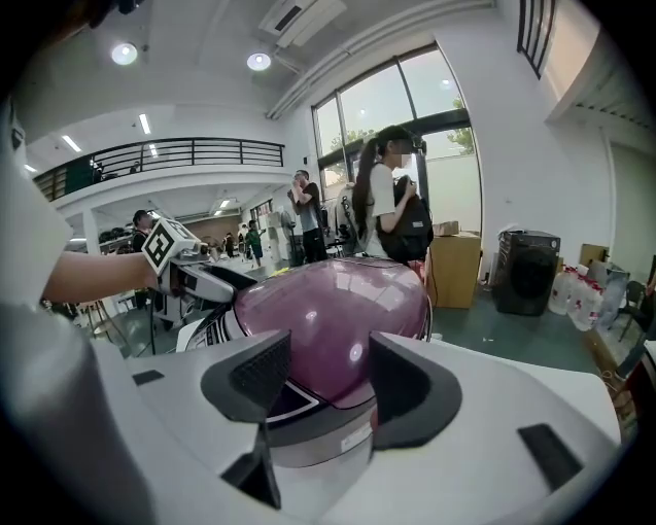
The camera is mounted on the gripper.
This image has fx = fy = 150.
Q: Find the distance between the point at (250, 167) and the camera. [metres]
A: 3.56
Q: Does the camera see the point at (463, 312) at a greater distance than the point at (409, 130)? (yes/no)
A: No.
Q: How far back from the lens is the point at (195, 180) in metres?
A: 2.75
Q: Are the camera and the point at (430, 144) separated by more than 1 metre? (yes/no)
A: Yes.
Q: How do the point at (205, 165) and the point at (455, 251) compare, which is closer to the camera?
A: point at (455, 251)
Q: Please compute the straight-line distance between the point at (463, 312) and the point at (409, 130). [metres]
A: 3.12
